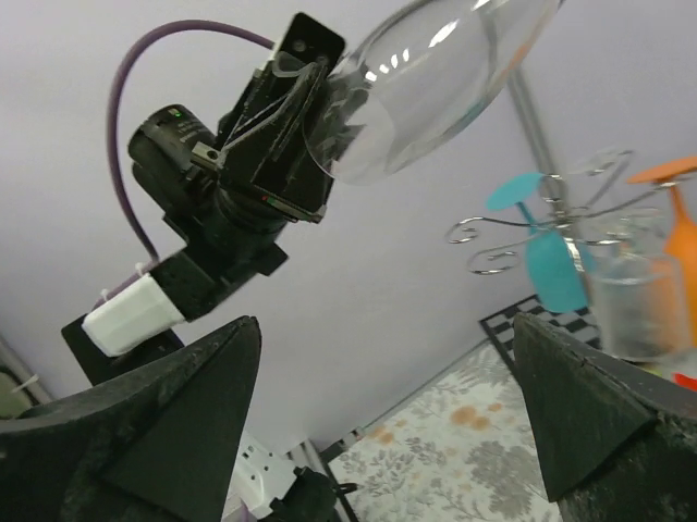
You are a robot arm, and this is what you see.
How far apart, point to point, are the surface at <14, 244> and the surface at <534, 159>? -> 951 mm
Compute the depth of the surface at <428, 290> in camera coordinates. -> 956 mm
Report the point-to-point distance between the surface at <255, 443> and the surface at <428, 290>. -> 493 mm
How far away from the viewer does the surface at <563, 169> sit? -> 972 mm
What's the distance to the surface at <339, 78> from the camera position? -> 193 mm
